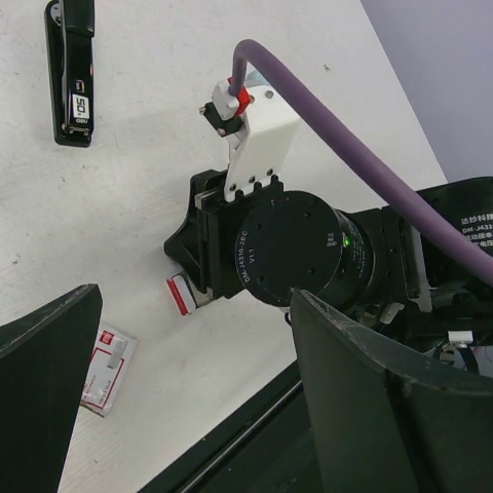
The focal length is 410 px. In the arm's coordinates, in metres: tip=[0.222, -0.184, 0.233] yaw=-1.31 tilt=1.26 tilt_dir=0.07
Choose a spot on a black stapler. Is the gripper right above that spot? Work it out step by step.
Black stapler: pixel (69, 17)
Spot straight below the gripper: (66, 343)
Error right in the image: about -0.042 m
Error up in the image: about 0.262 m
Image right, in the arm's axes = (cos(yaw), sin(yaw)) = (cos(-1.31), sin(-1.31)) = (0.258, -0.966)
Image up, in the arm's axes = (-sin(yaw), cos(yaw)) = (0.966, 0.258)
Move = error right * image right + error up * image up = -0.042 * (0.258, -0.966) + 0.262 * (0.966, 0.258) = (0.242, 0.108) m
Target = tip + move = (0.222, -0.184) + (0.242, 0.108) = (0.464, -0.076) m
Distance to move = sqrt(0.242^2 + 0.108^2) = 0.265 m
Lined up (within 0.02 m)? 0.265 >= 0.02, so no
